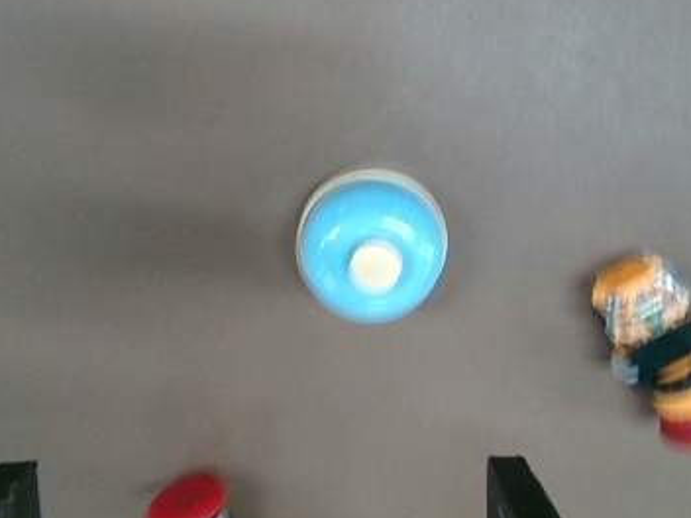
the bell at pixel [372, 244] → point [61, 218] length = 14 centimeters
point [554, 422] z distance from camera = 36 centimeters
the bell at pixel [372, 244] z-depth = 30 centimeters
point [214, 440] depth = 36 centimeters
point [377, 501] distance from viewpoint = 37 centimeters
